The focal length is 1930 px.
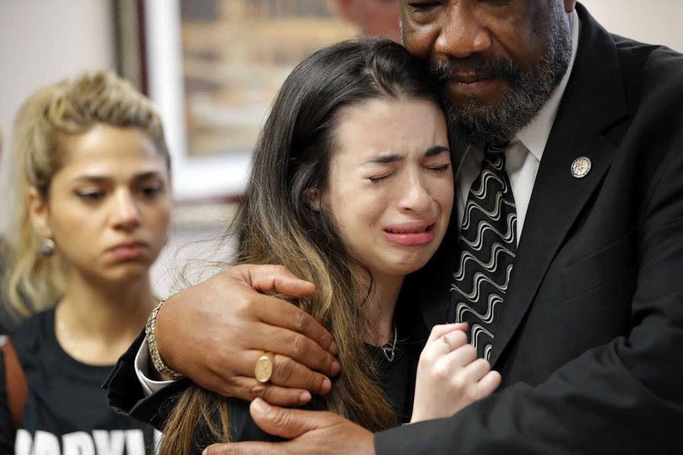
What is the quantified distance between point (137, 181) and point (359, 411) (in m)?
2.06

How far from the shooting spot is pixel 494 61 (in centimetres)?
356

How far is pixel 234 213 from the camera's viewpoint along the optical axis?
14.0 feet

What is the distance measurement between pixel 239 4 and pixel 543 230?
493 centimetres

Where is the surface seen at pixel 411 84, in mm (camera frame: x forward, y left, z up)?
(3764, -136, 279)

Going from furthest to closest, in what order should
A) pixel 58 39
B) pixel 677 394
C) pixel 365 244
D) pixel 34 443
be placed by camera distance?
pixel 58 39, pixel 34 443, pixel 365 244, pixel 677 394

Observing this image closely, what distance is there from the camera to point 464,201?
397cm

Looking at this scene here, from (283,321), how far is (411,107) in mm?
529

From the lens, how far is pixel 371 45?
3916 millimetres

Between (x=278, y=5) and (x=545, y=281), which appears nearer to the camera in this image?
(x=545, y=281)

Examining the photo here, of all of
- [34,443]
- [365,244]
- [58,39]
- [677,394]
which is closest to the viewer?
[677,394]

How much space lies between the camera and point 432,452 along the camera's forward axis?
10.3ft

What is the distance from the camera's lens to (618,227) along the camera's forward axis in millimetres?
3324

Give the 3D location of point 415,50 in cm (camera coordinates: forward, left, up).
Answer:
(376, -14, 35)

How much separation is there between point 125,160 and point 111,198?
0.12m

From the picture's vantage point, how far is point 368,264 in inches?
150

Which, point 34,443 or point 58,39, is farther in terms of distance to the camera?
point 58,39

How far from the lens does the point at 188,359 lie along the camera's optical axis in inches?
140

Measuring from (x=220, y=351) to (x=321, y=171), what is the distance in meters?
0.52

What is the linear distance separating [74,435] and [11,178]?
1259mm

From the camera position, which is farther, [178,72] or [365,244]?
[178,72]

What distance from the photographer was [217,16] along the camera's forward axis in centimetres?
831

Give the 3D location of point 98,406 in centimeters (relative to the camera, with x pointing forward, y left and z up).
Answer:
(509, 64, -47)
